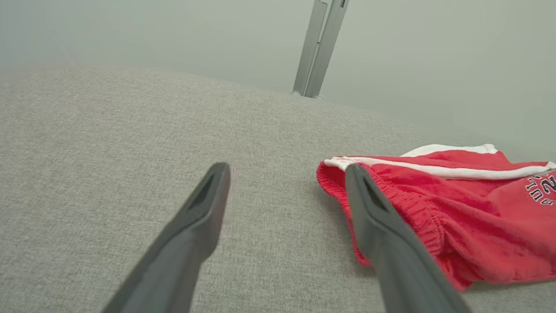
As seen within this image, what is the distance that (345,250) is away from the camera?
21.8 centimetres

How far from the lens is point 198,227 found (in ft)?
0.25

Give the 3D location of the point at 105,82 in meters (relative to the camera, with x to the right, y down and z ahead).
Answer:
(-0.212, -0.092, 0.354)

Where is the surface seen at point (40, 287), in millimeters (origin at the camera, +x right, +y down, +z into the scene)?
(-135, 75, 159)

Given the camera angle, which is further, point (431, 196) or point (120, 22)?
point (120, 22)

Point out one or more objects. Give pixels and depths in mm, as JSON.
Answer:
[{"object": "garment", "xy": [480, 232], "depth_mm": 203}]

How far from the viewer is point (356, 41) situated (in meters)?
0.71

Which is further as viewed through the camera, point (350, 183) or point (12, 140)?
point (12, 140)

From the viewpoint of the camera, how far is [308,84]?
77.8 cm

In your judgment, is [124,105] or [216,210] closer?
[216,210]

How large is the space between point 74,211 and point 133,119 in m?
0.12

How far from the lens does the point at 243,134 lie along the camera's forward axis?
12.23 inches

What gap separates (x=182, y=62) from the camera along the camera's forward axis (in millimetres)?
732

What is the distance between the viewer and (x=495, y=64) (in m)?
0.76

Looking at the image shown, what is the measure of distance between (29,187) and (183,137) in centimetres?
12.7

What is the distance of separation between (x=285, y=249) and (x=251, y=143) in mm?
127

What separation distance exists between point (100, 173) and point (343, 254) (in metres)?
0.20

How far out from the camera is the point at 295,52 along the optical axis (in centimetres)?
72.6
